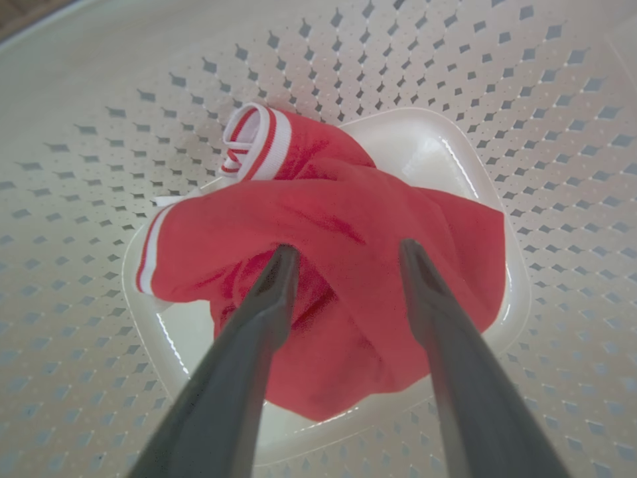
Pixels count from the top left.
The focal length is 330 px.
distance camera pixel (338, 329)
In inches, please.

It's 5.7 in away.

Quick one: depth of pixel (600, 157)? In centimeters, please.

Depth: 13.8 cm.

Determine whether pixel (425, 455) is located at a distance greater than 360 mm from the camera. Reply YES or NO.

NO

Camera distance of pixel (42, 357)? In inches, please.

Looks like 6.4 in.

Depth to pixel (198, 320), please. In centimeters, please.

It's roughly 25.2 cm from the lens.

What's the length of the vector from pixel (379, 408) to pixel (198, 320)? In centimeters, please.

Roughly 14.7 cm in a straight line.

